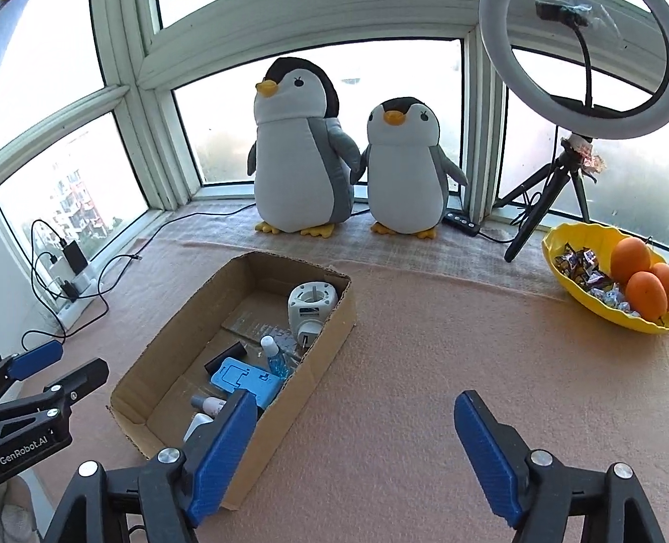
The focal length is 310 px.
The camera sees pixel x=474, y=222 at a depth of 19 inches.
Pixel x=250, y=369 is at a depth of 12 inches.
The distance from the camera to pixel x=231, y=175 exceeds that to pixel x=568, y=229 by 13 inches.
